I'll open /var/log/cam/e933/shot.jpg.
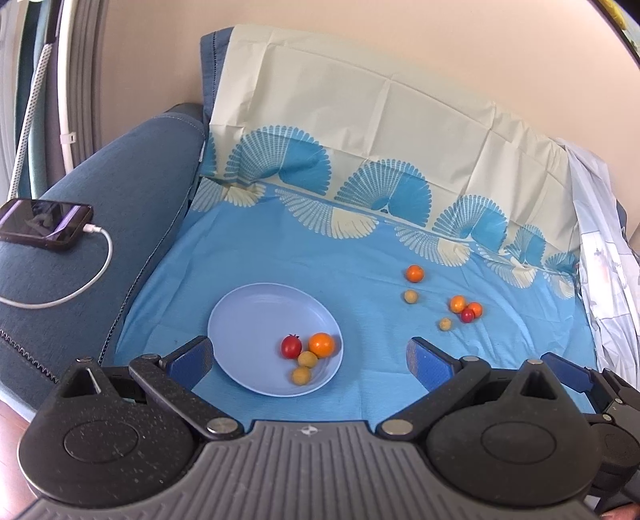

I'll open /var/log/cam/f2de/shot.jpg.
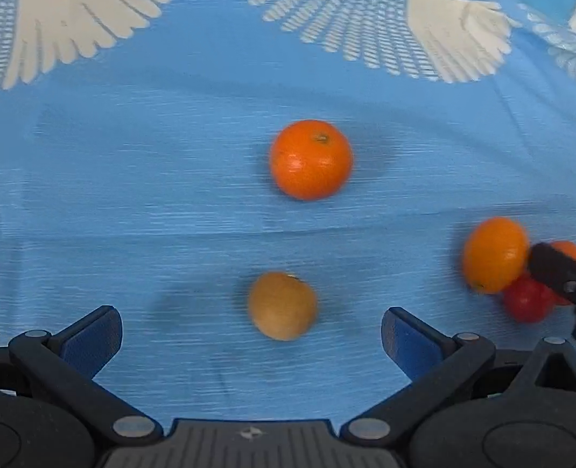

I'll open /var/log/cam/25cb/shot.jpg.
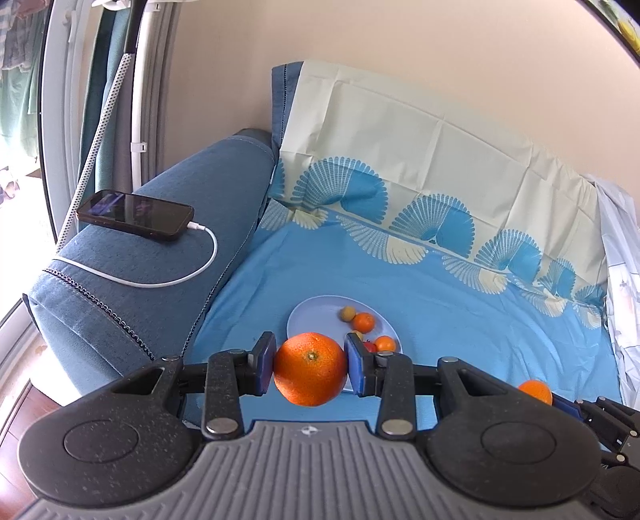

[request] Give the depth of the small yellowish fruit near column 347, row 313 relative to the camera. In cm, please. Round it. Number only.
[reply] 51
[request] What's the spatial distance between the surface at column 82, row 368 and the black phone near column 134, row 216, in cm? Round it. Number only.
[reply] 19
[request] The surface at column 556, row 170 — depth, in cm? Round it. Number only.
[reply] 68
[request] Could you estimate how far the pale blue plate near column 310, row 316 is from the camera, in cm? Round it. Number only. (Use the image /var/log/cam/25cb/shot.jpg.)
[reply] 49
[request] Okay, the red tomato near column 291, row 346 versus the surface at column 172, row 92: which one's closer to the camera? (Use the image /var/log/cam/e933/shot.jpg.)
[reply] red tomato near column 291, row 346
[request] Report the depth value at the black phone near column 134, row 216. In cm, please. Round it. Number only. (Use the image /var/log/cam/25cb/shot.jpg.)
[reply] 32
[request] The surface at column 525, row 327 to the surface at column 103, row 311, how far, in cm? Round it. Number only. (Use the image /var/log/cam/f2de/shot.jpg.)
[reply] 20
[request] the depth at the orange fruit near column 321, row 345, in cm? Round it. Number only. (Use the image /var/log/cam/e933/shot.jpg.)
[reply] 41
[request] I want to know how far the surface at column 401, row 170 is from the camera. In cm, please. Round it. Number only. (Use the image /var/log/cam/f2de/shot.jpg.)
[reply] 21
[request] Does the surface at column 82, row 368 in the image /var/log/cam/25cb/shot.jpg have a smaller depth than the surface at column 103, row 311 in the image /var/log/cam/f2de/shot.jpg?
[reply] nope
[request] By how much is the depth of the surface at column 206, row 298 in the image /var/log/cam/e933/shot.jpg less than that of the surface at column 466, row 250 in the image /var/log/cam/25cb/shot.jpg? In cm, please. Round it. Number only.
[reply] 36
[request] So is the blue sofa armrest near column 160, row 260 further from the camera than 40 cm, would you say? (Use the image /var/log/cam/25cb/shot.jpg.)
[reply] nope
